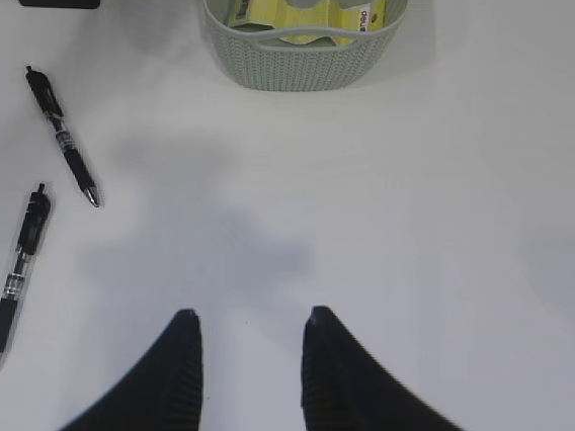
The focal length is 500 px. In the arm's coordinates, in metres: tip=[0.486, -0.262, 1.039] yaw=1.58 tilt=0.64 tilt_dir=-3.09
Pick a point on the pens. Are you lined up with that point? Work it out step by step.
Pens: at (17, 279)
Going straight down, the gripper lands at: (252, 324)
Gap right in the image ≈ -0.176 m
Gap up in the image ≈ 0.036 m
Image right, in the arm's axes = (cos(yaw), sin(yaw)) = (cos(1.58), sin(1.58)) = (-0.009, 1.000)
Image up, in the arm's axes = (-sin(yaw), cos(yaw)) = (-1.000, -0.009)
Move = gap right · image right + gap up · image up = -0.176 · (-0.009, 1.000) + 0.036 · (-1.000, -0.009) = (-0.034, -0.176) m
Target = tip + move = (0.486, -0.262) + (-0.034, -0.176) = (0.452, -0.438) m
Length of the move = √((-0.034)² + (-0.176)²) = 0.179 m
Lined up (within 0.02 m)? 0.179 ≥ 0.02, so no
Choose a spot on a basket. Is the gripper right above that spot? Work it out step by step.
Basket: at (302, 55)
Going straight down, the gripper lands at: (252, 324)
Gap right in the image ≈ 0.039 m
Gap up in the image ≈ 0.192 m
Image right, in the arm's axes = (cos(yaw), sin(yaw)) = (cos(1.58), sin(1.58)) = (-0.009, 1.000)
Image up, in the arm's axes = (-sin(yaw), cos(yaw)) = (-1.000, -0.009)
Move = gap right · image right + gap up · image up = 0.039 · (-0.009, 1.000) + 0.192 · (-1.000, -0.009) = (-0.192, 0.037) m
Target = tip + move = (0.486, -0.262) + (-0.192, 0.037) = (0.294, -0.225) m
Length of the move = √((-0.192)² + 0.037²) = 0.196 m
Lined up (within 0.02 m)? 0.196 ≥ 0.02, so no
